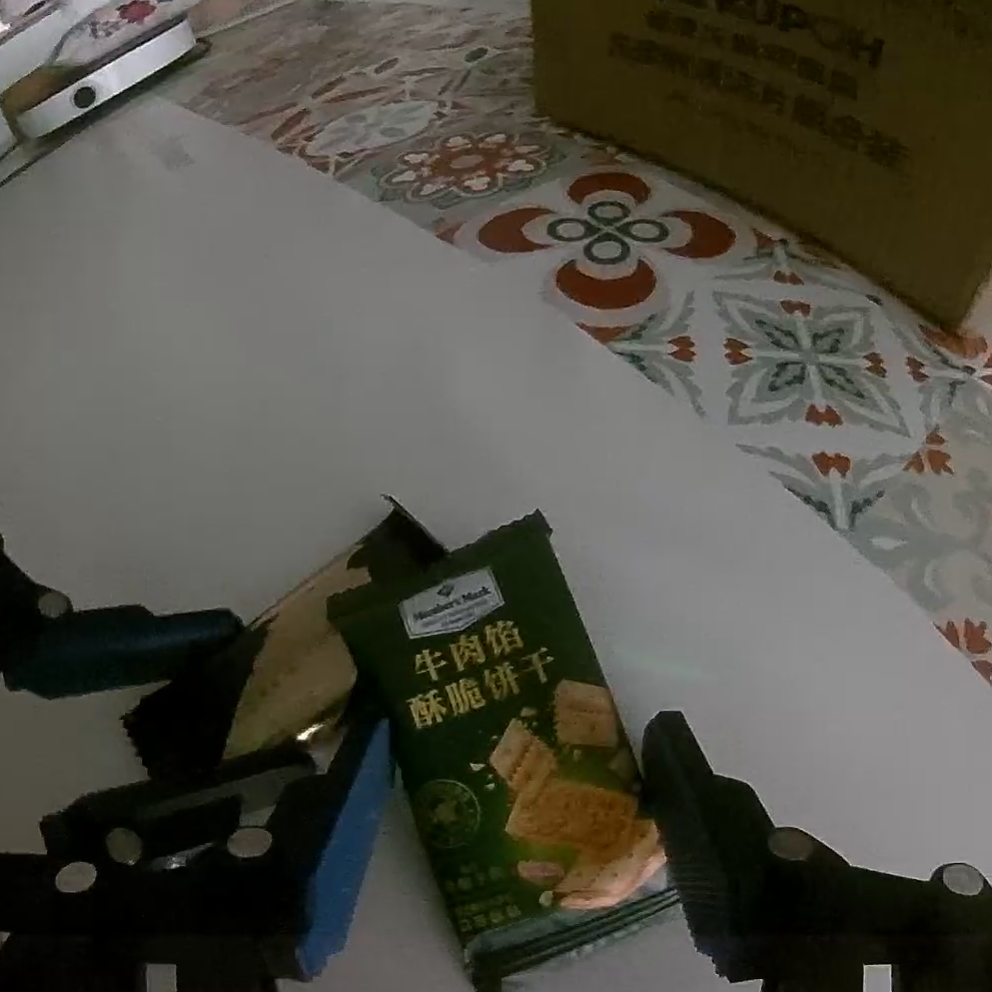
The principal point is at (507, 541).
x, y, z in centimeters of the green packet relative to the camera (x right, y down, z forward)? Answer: (0.0, 3.8, 10.8)
